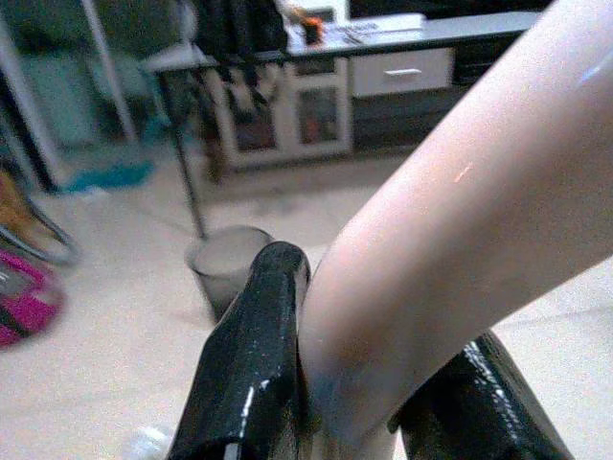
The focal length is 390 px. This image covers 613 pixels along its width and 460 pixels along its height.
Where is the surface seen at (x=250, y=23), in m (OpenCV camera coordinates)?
(-0.160, -0.574, 1.104)

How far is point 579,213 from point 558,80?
0.020 m

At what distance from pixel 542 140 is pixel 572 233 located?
1.6cm

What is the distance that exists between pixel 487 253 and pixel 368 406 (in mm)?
31

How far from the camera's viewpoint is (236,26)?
3.603ft

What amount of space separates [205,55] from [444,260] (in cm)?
129.8

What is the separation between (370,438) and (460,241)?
37mm

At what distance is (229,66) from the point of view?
1167 millimetres

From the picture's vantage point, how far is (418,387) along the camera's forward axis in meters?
0.061

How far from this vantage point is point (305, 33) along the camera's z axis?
1.262 meters

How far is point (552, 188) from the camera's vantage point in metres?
0.057

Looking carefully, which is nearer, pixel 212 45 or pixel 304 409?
pixel 304 409

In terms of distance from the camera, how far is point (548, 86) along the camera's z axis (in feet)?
0.185

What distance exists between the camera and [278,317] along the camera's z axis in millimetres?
62

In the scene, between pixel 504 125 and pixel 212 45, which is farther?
pixel 212 45

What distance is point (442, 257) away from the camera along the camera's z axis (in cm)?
6.5

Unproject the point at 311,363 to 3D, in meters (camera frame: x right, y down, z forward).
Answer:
(0.001, 0.021, 0.061)

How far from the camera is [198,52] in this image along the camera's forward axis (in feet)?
3.982

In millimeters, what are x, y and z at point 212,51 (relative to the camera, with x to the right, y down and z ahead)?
(-286, -527, 1175)

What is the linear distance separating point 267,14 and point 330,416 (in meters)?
1.243
